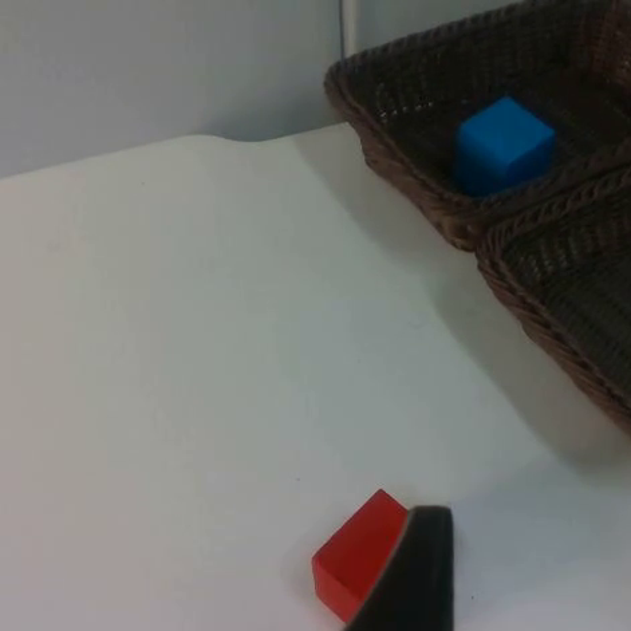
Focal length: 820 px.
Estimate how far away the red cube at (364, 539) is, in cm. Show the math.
Real size ≈ 6.4 cm
Endpoints: (323, 602), (393, 497)
Size in pixels = sqrt((393 - 323)^2 + (602 - 497)^2) = 126 px
Depth = focal length * real size / size in pixels = 820 * 6.4 / 126 = 41.7 cm
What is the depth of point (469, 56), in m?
0.665
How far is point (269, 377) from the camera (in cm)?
52.0
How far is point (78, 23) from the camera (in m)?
0.565
